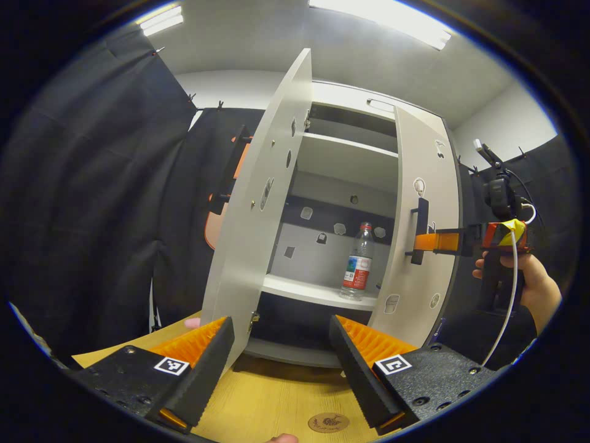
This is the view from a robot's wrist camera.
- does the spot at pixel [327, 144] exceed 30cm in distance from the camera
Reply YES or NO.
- YES.
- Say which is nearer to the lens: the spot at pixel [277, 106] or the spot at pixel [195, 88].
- The spot at pixel [277, 106].
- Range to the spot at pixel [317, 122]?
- 61.5cm.
